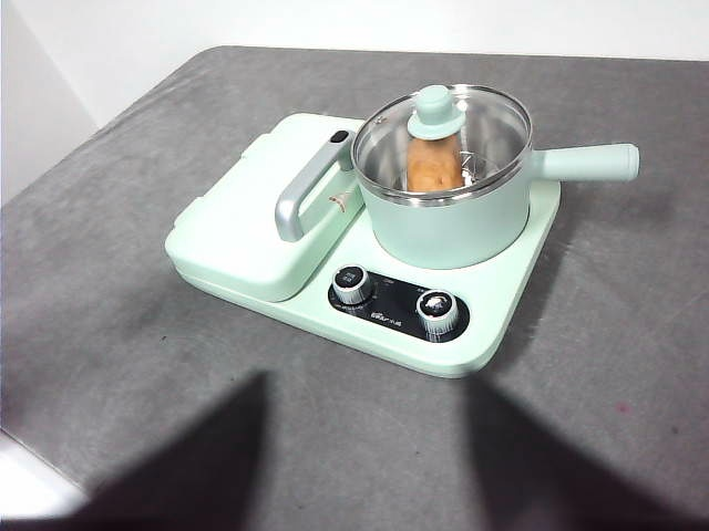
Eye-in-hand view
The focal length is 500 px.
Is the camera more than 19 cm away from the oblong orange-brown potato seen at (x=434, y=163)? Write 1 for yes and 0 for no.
1
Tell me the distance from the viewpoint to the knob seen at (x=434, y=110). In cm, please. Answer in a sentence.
The z-distance from the camera to the knob seen at (x=434, y=110) is 40.7 cm.
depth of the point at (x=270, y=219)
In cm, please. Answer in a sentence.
The distance between the lens and the point at (x=270, y=219) is 50.4 cm.
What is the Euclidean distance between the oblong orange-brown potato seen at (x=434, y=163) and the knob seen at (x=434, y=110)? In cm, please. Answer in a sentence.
The 3D distance between the oblong orange-brown potato seen at (x=434, y=163) and the knob seen at (x=434, y=110) comes to 4.5 cm.
